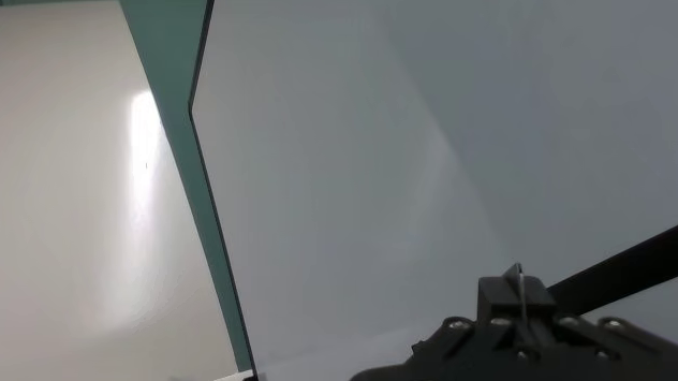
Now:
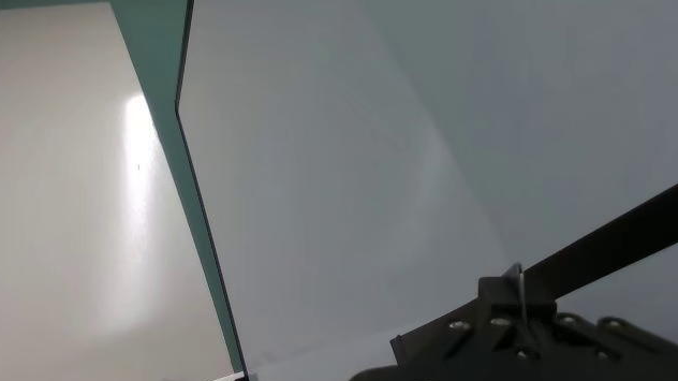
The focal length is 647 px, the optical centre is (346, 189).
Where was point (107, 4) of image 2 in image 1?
[116, 2]
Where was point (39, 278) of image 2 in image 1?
[45, 274]
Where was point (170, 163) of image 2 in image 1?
[176, 162]
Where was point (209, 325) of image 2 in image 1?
[214, 324]
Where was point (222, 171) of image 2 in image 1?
[236, 171]
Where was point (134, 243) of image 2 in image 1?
[141, 240]
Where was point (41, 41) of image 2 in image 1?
[49, 37]
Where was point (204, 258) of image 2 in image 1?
[209, 256]
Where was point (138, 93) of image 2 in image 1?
[146, 91]
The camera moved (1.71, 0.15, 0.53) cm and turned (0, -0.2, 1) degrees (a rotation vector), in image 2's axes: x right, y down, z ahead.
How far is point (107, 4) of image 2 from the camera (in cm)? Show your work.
Same point in image 1: (116, 2)
Lens distortion: small
Without the rotation = (116, 2) rotated by (0, 0.2, -1) degrees = (115, 6)
Shift in x = 115 - 107 = 8 px, too small to triangulate
Depth ~ 178.4 cm
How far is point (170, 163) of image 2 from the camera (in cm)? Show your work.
Same point in image 1: (176, 162)
Lens distortion: small
Without the rotation = (176, 162) rotated by (0, 0.2, -1) degrees = (178, 165)
Shift in x = 178 - 170 = 8 px, too small to triangulate
Depth ~ 149.1 cm
